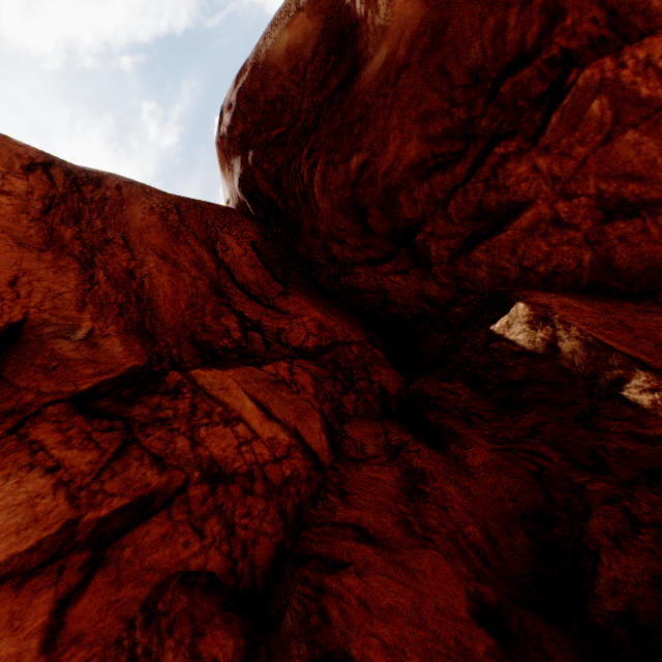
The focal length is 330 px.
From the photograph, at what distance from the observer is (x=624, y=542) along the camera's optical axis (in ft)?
12.6

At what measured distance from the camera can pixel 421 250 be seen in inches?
350

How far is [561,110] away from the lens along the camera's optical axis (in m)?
6.05

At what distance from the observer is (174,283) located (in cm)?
762

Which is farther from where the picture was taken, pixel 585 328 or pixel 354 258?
pixel 354 258

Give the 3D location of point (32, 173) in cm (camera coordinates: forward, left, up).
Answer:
(753, 679, 359)

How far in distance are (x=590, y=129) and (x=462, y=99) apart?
242cm

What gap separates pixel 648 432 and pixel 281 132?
11665 mm

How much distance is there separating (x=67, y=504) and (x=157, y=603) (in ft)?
5.32

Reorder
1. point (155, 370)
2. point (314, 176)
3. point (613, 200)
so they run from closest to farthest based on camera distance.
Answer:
point (155, 370), point (613, 200), point (314, 176)

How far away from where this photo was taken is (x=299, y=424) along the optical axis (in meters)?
6.21

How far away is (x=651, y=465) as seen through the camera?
4.48 m

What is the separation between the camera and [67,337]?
230 inches

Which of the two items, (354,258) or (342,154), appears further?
(354,258)

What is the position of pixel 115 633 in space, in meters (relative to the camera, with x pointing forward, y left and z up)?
(3.33, 2.17, -3.04)

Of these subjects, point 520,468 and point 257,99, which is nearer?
point 520,468

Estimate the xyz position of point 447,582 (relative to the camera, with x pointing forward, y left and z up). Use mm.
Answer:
(3719, -1307, -2830)

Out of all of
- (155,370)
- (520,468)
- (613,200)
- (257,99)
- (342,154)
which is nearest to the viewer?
(520,468)

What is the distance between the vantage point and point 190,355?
249 inches

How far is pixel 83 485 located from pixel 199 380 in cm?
218

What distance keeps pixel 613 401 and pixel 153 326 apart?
829 centimetres

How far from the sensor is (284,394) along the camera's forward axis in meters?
6.43

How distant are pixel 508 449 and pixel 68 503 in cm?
637
